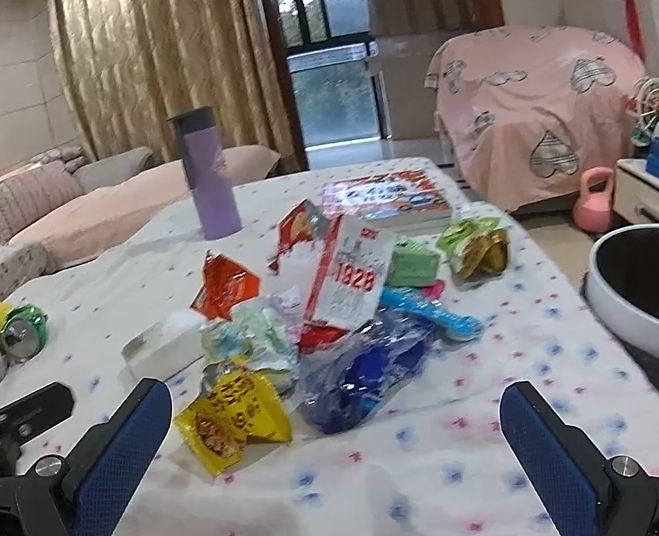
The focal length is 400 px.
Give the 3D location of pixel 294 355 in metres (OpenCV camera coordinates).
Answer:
(-0.023, 0.058, 0.257)

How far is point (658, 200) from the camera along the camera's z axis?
93.5 centimetres

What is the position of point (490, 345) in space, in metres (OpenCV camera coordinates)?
(0.121, 0.058, 0.277)

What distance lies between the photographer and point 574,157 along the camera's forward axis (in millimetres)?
1285

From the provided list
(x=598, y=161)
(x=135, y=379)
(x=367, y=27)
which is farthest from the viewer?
(x=367, y=27)

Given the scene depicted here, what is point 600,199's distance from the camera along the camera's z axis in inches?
50.82

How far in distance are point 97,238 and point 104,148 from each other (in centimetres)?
131.7

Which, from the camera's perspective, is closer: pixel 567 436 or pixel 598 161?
pixel 567 436

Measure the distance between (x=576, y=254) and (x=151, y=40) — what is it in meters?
2.63

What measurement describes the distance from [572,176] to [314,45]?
304.0 cm

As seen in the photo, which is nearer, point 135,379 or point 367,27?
point 135,379

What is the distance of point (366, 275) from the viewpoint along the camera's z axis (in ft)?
0.98

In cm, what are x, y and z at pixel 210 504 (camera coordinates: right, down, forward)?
(-7.0, 13.9, 19.5)

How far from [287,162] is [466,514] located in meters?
2.42

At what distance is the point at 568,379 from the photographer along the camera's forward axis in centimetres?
22.5

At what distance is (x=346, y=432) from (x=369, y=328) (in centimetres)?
7.0

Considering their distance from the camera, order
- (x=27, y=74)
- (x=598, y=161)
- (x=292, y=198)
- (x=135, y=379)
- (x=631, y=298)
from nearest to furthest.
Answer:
(x=135, y=379)
(x=631, y=298)
(x=292, y=198)
(x=598, y=161)
(x=27, y=74)

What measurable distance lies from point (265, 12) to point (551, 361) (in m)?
2.57

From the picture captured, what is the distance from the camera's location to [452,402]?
0.772 ft

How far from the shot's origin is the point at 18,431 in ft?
0.39

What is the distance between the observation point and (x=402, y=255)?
0.34m

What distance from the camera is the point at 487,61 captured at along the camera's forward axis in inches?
65.70

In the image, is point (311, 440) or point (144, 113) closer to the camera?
point (311, 440)
